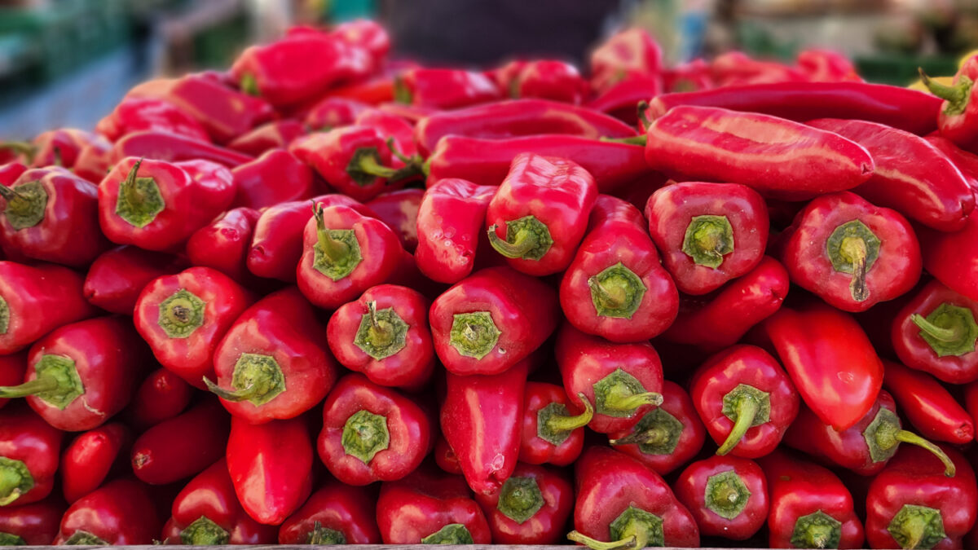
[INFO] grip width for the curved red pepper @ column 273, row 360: 66 mm
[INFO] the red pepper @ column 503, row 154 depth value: 785 mm
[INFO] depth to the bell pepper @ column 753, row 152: 686 mm
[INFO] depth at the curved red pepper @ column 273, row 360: 668 mm
